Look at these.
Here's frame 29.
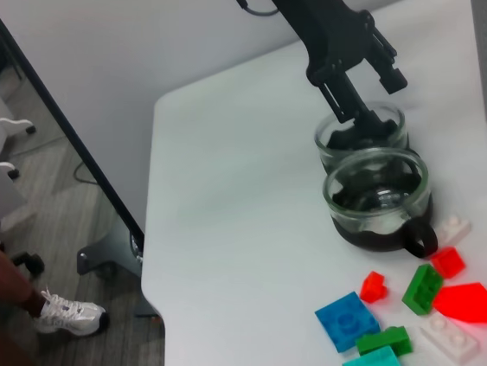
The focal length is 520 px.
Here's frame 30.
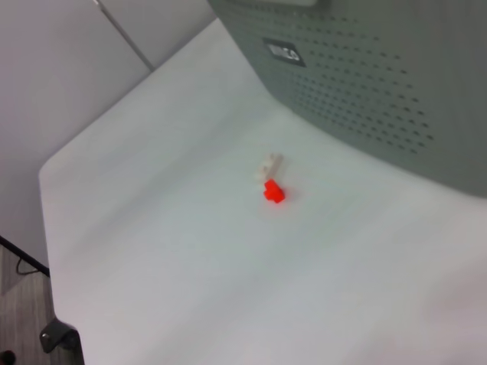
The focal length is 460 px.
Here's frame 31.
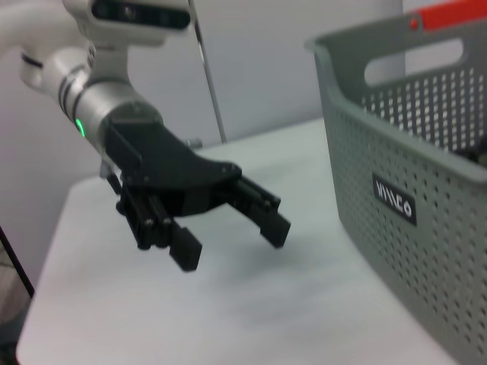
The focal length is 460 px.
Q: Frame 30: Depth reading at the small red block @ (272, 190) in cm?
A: 40.5
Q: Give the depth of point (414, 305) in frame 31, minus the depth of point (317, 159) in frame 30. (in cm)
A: -8.2
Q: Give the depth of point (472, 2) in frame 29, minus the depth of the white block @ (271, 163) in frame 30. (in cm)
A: -6.0
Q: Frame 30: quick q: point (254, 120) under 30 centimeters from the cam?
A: No.
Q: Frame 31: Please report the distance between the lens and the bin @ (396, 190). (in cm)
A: 31.4
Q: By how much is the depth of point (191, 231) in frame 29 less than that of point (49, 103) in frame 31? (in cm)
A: 18.8
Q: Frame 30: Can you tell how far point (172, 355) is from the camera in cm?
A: 36.3
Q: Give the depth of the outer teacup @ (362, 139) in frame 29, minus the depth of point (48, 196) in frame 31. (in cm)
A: -29.4
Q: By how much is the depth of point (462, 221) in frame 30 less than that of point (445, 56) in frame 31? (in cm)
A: 38.2
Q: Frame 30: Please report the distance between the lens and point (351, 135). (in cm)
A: 37.5
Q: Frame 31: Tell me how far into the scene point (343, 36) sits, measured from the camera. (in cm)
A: 44.5
